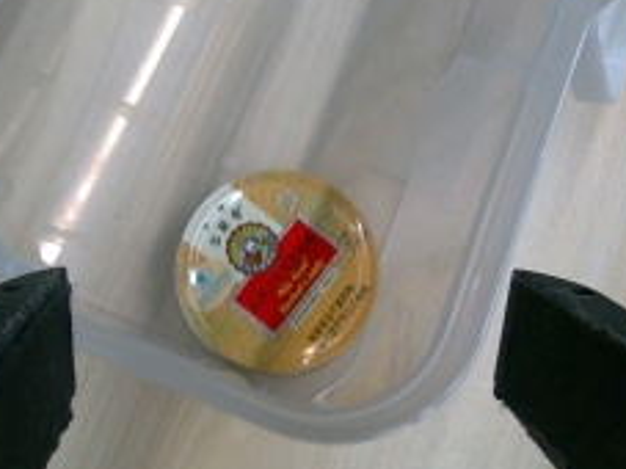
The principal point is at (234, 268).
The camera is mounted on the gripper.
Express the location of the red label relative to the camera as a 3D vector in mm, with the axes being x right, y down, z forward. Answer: (13, 8, 205)
